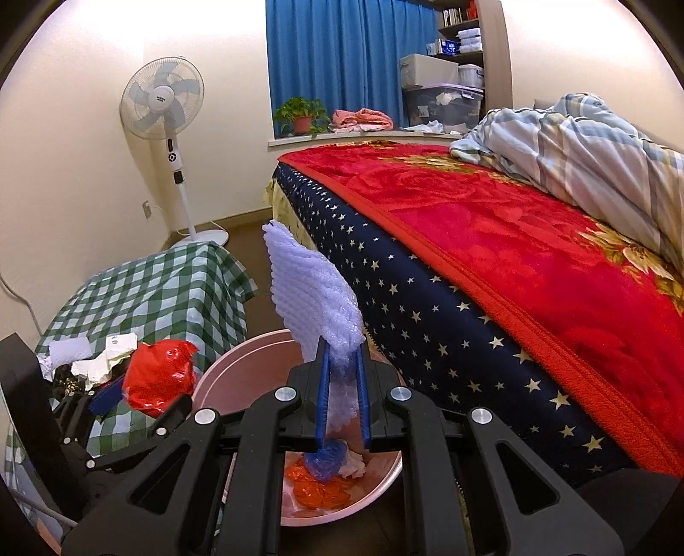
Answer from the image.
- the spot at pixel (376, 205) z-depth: 33.6 centimetres.
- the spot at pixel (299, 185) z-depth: 58.2 centimetres.
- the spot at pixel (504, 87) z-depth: 157.6 centimetres.
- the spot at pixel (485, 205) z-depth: 31.0 centimetres.
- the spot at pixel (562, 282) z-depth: 15.8 centimetres.
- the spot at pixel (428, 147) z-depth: 96.2 centimetres.
